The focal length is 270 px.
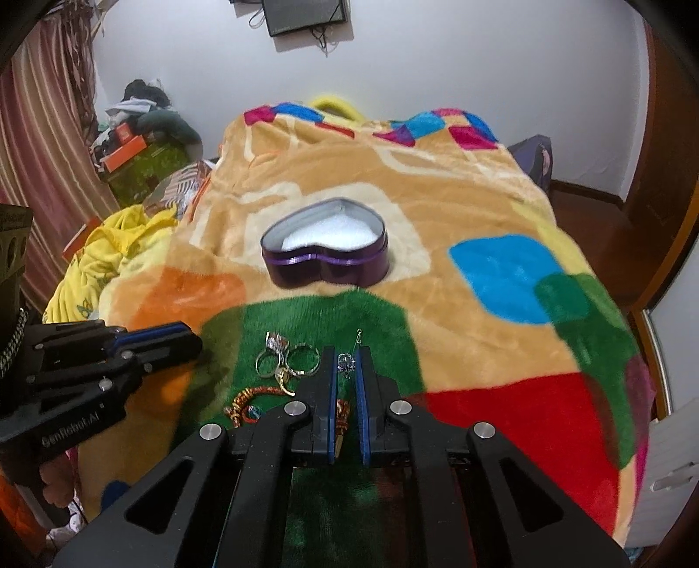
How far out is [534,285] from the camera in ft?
0.555

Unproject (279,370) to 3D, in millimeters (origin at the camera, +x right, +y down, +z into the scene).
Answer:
(-37, 49, 156)

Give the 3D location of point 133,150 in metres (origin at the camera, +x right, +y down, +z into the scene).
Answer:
(-1.193, -0.797, 1.061)

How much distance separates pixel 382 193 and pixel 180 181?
3.509 feet

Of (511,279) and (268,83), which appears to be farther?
(268,83)

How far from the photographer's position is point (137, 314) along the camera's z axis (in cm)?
17.2

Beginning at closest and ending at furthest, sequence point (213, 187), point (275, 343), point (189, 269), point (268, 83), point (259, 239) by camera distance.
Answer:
point (275, 343), point (189, 269), point (259, 239), point (213, 187), point (268, 83)

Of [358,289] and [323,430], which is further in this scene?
[358,289]

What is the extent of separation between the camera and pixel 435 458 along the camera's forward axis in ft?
0.183

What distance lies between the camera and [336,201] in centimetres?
25.6

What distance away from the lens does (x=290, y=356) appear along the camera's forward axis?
16.5 cm

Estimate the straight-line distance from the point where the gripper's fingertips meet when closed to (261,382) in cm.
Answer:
6.0

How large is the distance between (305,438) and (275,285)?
0.164m

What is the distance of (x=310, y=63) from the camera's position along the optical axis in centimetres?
103.5

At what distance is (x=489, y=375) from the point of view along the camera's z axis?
12.4cm

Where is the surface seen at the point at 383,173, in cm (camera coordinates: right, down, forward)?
(5.3, -14.1, 30.7)

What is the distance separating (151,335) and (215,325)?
2.44 inches

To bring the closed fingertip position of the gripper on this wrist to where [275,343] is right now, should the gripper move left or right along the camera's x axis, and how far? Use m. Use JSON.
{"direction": "left", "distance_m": 0.043}

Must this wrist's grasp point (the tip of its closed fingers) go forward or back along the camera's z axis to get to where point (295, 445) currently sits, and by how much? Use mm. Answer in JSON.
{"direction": "back", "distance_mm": 63}

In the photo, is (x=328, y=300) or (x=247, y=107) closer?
(x=328, y=300)

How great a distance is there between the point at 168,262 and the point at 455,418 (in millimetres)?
268

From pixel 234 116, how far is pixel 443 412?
5.807 ft

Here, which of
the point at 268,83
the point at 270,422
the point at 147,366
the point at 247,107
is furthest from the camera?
the point at 247,107

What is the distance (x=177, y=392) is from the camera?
144mm

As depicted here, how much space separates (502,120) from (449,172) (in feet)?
4.253

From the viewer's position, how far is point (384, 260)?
0.643 feet

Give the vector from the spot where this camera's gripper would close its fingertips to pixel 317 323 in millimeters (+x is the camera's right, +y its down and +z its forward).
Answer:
(-17, -13, 51)
